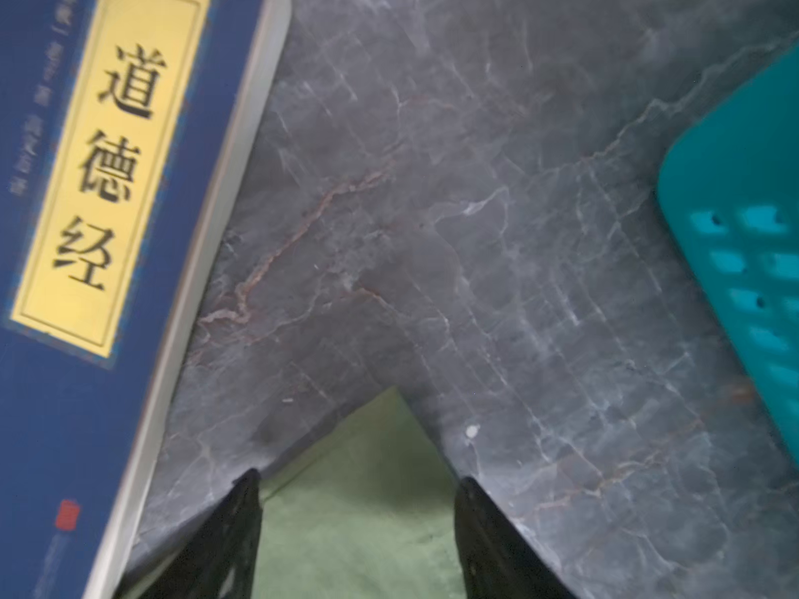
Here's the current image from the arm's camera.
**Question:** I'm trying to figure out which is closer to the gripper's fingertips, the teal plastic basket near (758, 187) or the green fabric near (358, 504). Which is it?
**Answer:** green fabric

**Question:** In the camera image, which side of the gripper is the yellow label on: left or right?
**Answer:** left

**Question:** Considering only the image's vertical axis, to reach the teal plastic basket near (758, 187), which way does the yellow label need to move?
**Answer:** down

